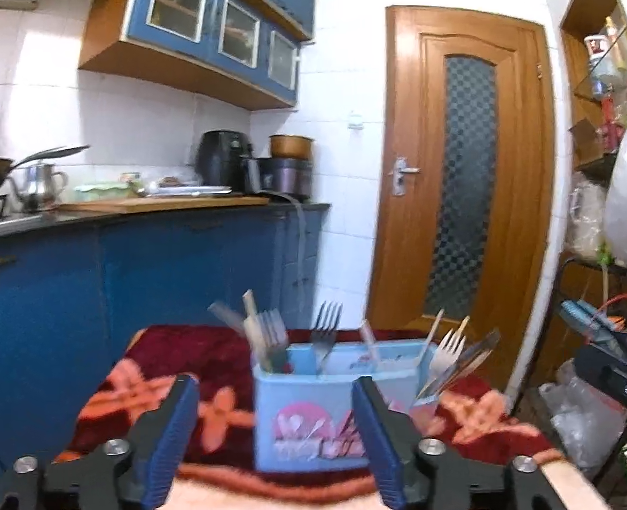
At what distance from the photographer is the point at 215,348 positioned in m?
0.492

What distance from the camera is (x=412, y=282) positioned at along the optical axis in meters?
1.527

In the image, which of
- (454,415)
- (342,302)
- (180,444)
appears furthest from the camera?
(342,302)

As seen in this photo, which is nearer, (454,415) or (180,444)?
(180,444)

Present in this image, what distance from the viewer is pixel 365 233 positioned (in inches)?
65.78

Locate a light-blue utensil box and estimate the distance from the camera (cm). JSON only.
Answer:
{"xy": [316, 411], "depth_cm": 26.0}

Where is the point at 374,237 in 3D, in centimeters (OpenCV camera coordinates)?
(30.6, -9.3, 165.0)

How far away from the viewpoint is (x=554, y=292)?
597 mm

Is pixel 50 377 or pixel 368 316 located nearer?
pixel 50 377

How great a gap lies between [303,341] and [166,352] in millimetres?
230

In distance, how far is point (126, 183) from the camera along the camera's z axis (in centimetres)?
95.5

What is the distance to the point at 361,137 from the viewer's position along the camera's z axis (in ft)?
5.248

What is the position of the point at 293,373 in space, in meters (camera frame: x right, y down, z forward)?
(-0.019, 0.119, 0.315)

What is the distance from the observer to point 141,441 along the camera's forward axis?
65mm

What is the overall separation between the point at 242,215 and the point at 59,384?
2.506ft

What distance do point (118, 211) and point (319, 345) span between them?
560 mm

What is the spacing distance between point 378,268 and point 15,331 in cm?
144.9

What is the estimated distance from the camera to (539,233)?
1.294m

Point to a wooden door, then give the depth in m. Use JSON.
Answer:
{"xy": [461, 196], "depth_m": 1.408}
